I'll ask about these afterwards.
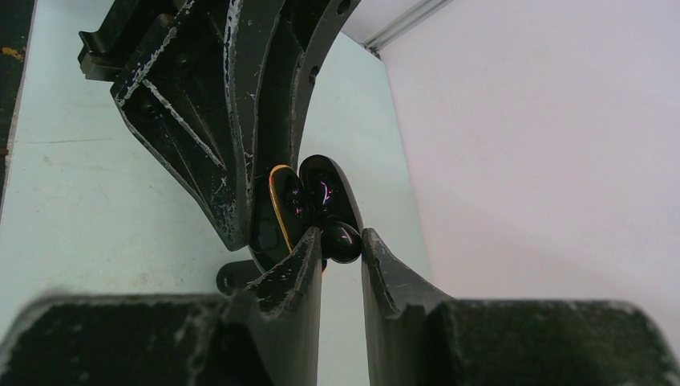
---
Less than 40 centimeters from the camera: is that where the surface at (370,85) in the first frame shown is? No
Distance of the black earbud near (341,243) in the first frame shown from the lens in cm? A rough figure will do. 14
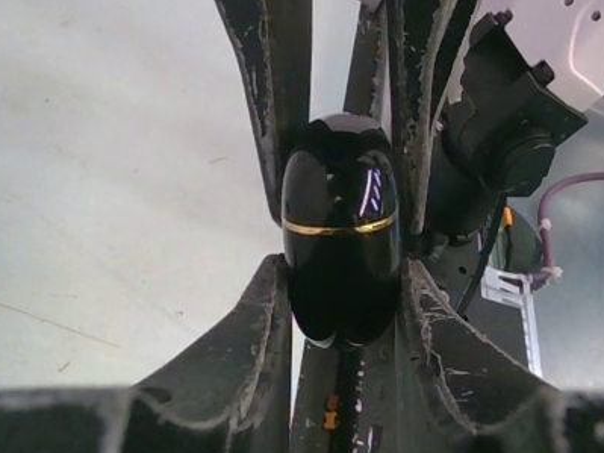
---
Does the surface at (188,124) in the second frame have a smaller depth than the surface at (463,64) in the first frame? Yes
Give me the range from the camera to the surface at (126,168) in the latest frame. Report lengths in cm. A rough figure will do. 40
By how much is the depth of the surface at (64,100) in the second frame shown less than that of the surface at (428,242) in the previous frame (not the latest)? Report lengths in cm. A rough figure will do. 37
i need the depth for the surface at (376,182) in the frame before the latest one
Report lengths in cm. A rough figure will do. 72
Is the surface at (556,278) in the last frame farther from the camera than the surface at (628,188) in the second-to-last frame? No
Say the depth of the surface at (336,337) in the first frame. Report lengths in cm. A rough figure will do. 50
